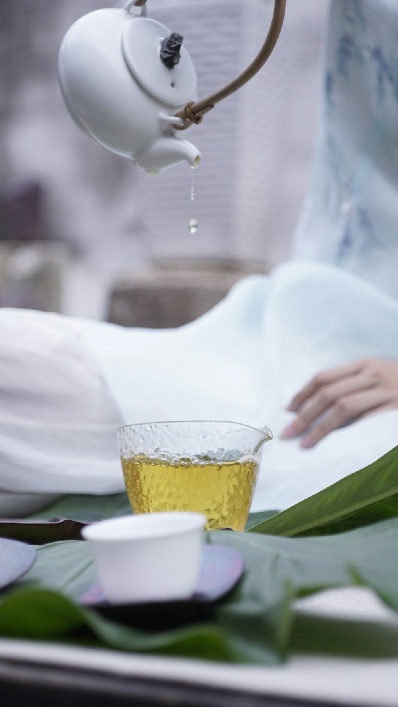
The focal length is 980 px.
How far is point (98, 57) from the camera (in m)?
0.69
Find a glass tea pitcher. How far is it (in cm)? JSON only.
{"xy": [192, 469], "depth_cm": 61.5}
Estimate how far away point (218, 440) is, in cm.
62.0
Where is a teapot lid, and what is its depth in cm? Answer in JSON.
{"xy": [153, 64], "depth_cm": 69.9}
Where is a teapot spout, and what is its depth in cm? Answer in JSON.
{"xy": [167, 155], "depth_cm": 70.9}
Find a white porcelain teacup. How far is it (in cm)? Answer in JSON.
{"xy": [147, 556], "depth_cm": 44.9}
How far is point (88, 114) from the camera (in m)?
0.70
